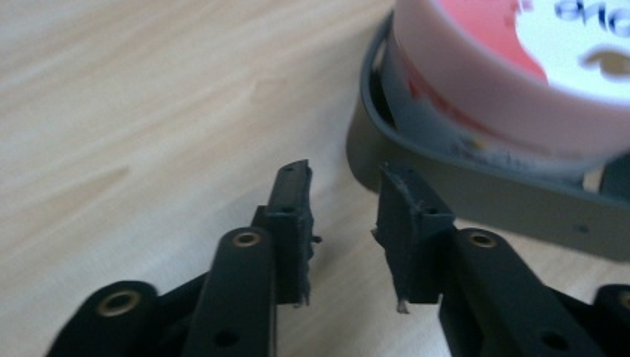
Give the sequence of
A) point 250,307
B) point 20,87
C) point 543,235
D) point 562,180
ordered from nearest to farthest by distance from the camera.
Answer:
point 250,307, point 562,180, point 543,235, point 20,87

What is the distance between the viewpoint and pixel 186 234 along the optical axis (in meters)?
0.128

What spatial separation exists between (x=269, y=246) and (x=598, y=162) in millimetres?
99

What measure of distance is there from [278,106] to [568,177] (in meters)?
0.118

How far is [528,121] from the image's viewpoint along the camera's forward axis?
82 millimetres

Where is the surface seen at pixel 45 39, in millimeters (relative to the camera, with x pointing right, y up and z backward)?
(-140, 73, -167)

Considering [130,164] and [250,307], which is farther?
[130,164]

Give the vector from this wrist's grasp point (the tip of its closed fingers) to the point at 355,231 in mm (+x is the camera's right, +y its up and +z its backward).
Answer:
(7, -15, -19)

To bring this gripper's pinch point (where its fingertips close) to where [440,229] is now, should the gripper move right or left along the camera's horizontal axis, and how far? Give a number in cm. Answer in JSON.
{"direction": "right", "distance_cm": 1.9}

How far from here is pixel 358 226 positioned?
13.3 cm

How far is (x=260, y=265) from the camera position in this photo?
6.3 cm

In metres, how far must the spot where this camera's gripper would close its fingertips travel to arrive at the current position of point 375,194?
0.031

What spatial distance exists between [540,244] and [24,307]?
199mm

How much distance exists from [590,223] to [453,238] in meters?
0.071

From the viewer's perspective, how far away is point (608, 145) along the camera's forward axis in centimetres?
8.2

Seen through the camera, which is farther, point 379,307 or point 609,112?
point 379,307

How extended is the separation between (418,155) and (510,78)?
0.110 feet

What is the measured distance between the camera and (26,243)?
123 millimetres

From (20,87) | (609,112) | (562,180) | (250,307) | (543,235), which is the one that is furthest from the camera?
(20,87)

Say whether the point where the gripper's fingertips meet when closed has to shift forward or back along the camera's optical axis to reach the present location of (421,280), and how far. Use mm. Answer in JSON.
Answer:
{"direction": "back", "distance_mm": 34}

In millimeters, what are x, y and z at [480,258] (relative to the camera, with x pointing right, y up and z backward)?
(34, -16, -65)

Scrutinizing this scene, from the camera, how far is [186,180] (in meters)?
0.137

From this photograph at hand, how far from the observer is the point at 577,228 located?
11.3 centimetres

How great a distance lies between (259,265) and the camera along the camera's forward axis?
63 millimetres

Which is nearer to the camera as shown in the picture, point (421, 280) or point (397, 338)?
point (421, 280)

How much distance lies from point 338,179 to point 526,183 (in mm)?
70

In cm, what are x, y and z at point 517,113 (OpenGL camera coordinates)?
(5.3, 1.6, -8.2)
